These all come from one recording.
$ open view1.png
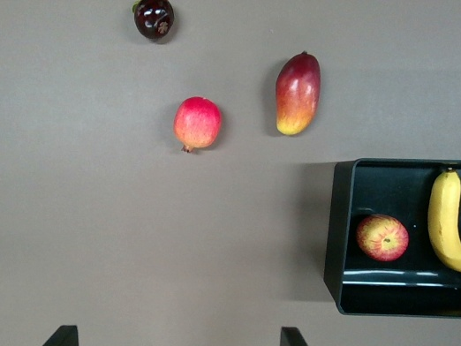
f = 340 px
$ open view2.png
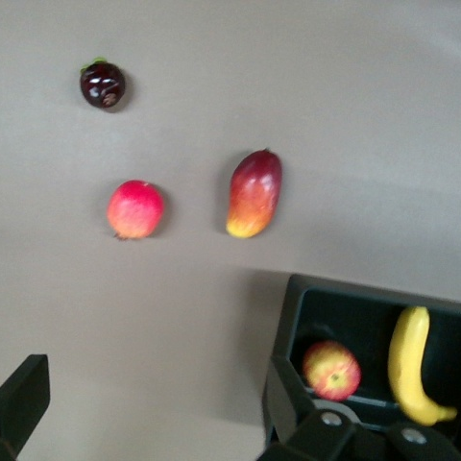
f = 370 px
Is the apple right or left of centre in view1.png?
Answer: Right.
